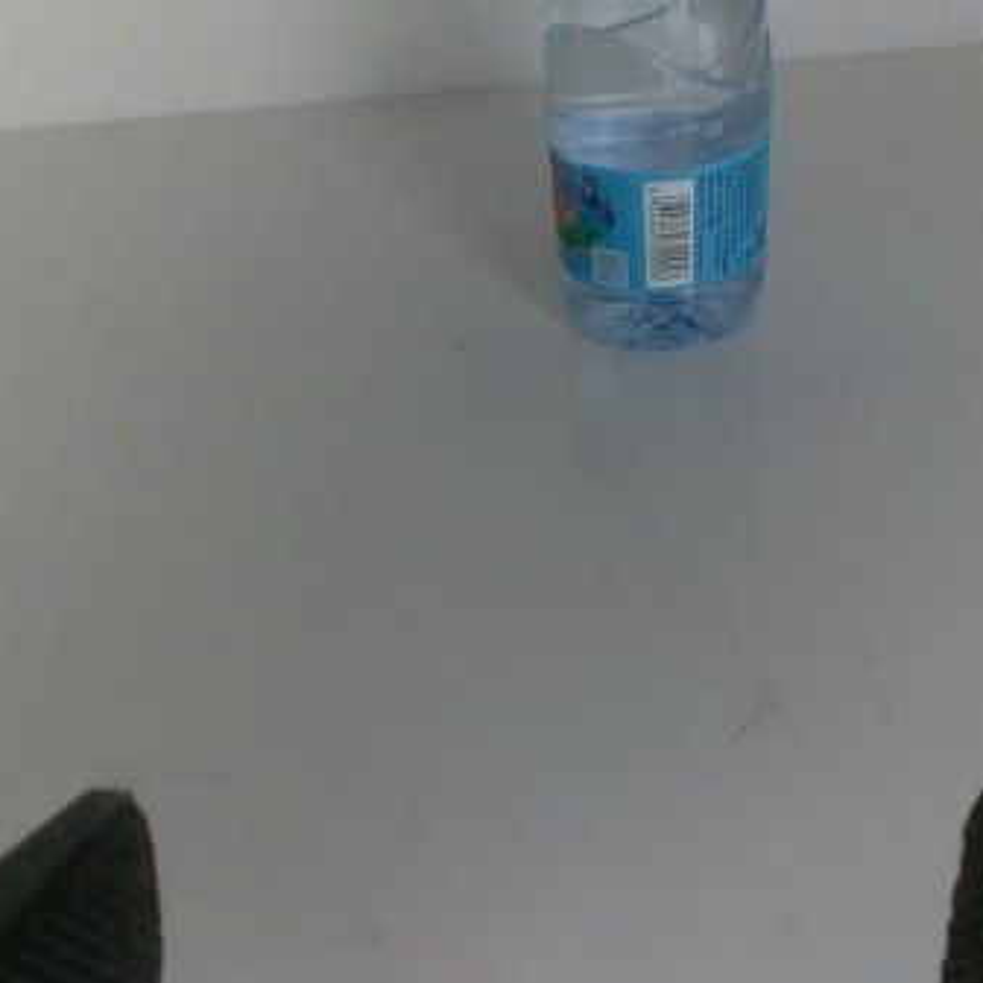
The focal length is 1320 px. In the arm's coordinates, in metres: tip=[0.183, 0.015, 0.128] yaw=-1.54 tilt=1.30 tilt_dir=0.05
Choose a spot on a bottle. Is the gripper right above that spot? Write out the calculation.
Bottle: pixel (659, 62)
Going straight down, the gripper lands: below the image
Error right in the image ~ 0.038 m
Error up in the image ~ 0.287 m
Image right, in the arm's axes = (cos(yaw), sin(yaw)) = (cos(-1.54), sin(-1.54)) = (0.031, -1.000)
Image up, in the arm's axes = (-sin(yaw), cos(yaw)) = (1.000, 0.031)
Move = error right * image right + error up * image up = 0.038 * (0.031, -1.000) + 0.287 * (1.000, 0.031) = (0.288, -0.029) m
Target = tip + move = (0.183, 0.015) + (0.288, -0.029) = (0.471, -0.014) m
Length of the move = sqrt(0.288**2 + (-0.029)**2) = 0.289 m
Lined up (within 0.02 m)? 0.289 >= 0.02, so no
